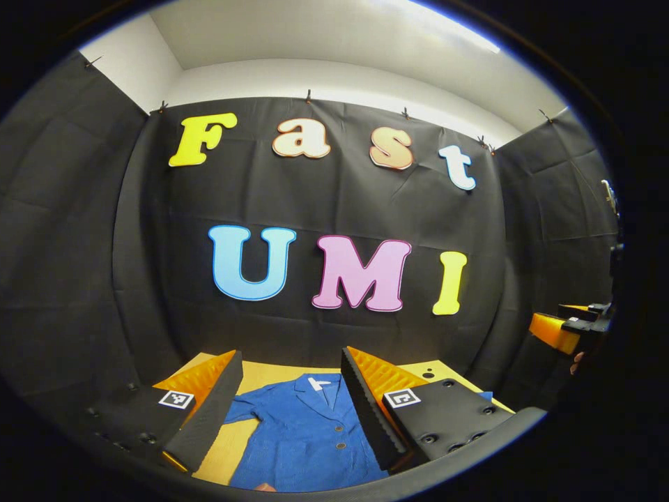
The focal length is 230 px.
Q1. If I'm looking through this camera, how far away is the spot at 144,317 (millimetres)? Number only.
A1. 684

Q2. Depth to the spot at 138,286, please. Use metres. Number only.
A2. 0.676

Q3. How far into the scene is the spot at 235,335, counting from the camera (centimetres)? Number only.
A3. 80.1

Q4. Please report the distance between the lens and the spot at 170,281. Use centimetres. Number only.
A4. 74.2

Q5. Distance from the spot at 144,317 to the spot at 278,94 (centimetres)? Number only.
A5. 141.1

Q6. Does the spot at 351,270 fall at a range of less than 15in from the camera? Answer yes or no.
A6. No.

